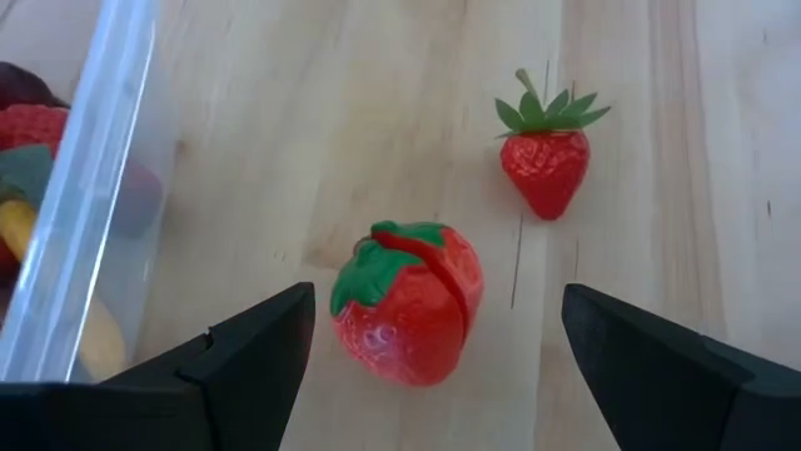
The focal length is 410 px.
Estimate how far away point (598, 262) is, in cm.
15.6
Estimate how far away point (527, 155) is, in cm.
14.0
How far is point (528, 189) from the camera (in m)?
0.145
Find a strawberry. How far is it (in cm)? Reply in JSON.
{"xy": [409, 282], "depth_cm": 10.5}
